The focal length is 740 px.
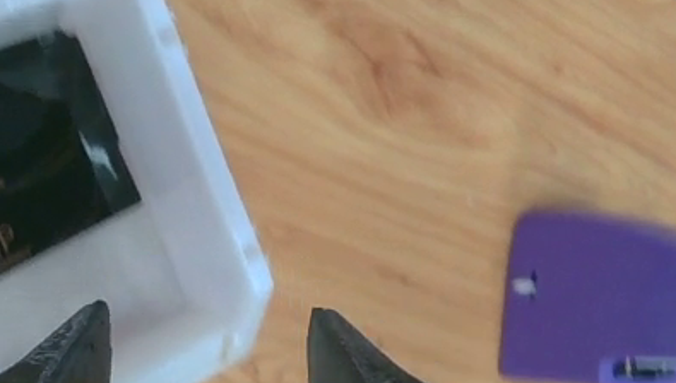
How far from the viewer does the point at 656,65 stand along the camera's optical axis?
1.860 feet

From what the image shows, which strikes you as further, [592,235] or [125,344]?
[592,235]

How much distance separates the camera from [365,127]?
0.422 metres

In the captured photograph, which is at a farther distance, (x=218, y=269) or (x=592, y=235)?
(x=592, y=235)

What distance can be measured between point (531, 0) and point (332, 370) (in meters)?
0.422

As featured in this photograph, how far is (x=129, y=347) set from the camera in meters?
0.327

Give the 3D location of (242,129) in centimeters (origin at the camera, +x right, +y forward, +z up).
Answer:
(-5.0, 37.8, 3.2)

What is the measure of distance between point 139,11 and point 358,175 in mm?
181

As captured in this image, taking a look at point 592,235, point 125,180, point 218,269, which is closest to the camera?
point 218,269

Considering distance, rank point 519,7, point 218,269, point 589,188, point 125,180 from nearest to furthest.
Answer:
point 218,269
point 125,180
point 519,7
point 589,188

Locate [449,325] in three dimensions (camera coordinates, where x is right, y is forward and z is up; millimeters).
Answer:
(64, 454, -81)

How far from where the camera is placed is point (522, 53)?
0.492 m

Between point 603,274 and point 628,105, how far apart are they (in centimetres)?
16.4

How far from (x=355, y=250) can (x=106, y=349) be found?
0.290m

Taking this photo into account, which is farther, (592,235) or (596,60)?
(596,60)

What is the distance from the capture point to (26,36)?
30.5cm

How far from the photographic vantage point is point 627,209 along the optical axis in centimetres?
54.8

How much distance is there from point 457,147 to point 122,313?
0.742ft

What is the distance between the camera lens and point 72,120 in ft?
1.058

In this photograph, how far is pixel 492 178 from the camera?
18.72 inches

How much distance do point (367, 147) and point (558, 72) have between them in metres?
0.161

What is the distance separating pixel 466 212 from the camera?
1.522ft

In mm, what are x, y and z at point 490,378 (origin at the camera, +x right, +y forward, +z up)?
(92, 473, -117)
